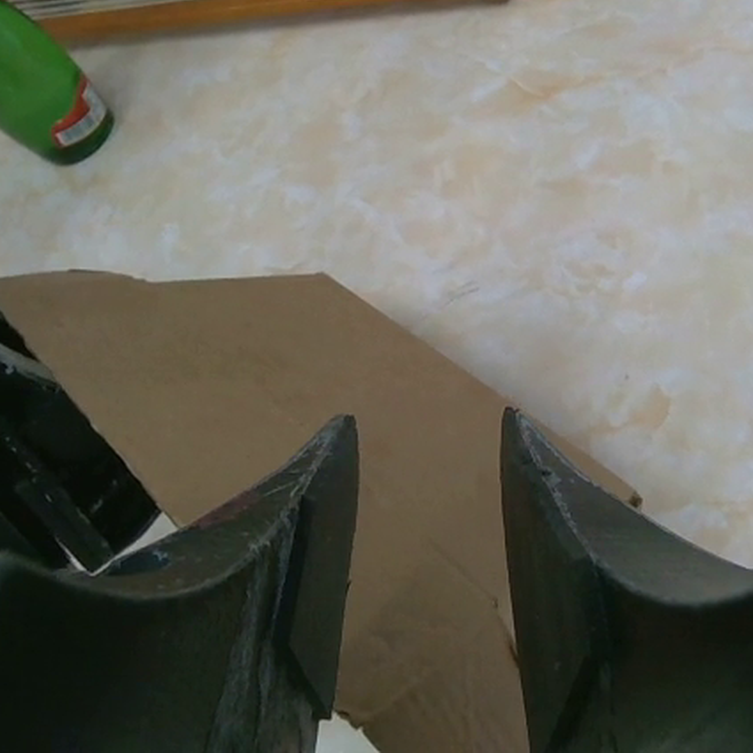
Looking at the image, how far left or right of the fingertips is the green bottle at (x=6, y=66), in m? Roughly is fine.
Left by 0.27 meters.
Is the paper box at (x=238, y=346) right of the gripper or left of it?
Left.
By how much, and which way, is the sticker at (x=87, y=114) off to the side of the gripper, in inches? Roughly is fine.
Left by 10 inches.
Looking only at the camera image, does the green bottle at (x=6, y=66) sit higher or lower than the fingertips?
Higher.
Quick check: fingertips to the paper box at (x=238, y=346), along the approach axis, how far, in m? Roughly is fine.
0.07 meters.
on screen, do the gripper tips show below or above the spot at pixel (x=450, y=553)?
Above.
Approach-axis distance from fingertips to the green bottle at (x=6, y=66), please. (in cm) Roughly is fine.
32 centimeters.
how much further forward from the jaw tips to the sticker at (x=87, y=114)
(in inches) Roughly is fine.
13 inches.
